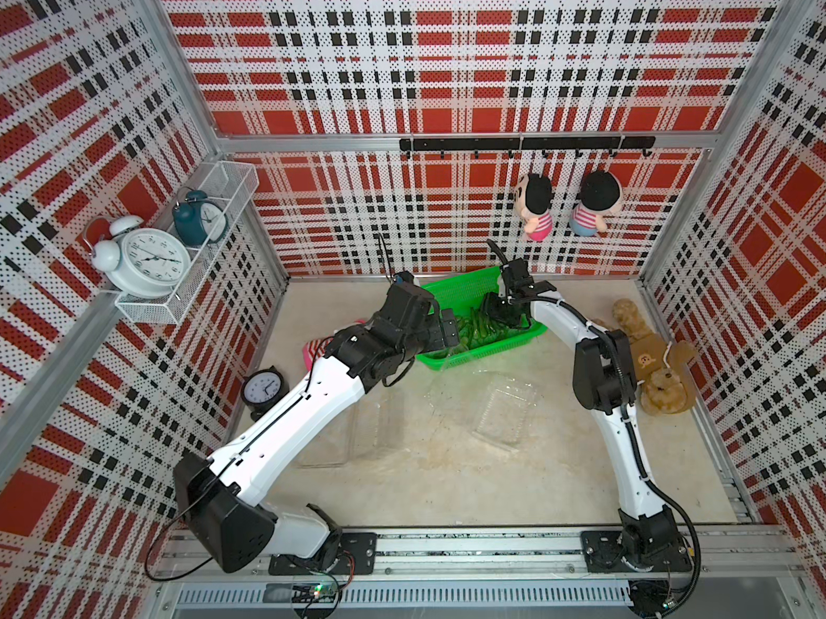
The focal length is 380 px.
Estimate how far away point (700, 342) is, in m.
1.031
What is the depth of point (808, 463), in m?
0.723
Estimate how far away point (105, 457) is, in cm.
63.5
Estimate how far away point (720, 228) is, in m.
0.949
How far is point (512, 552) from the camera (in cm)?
76.3
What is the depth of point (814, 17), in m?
0.704
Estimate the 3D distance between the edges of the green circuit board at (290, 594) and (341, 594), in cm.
11.7
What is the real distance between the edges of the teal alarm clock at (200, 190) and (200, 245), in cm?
11.6
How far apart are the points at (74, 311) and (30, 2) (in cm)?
42.6
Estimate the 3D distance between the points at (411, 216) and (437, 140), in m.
0.274
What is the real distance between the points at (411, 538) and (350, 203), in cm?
84.5
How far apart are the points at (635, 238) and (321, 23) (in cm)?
98.0
